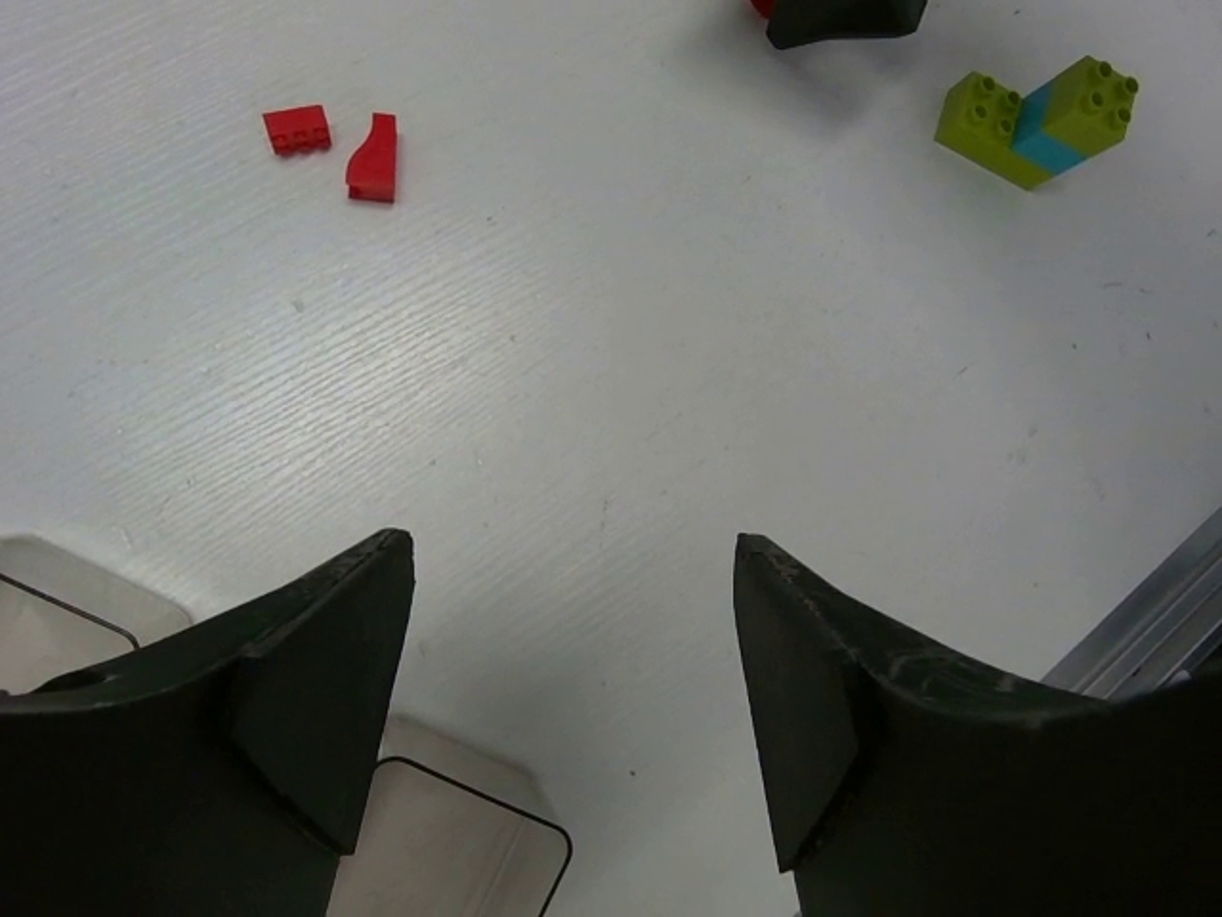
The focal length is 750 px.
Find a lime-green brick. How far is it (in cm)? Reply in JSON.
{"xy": [1089, 115], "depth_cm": 34.9}
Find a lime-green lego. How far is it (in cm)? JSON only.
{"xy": [978, 123], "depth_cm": 37.6}
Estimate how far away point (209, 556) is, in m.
0.29
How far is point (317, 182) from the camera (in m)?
0.32
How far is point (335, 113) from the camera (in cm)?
32.0
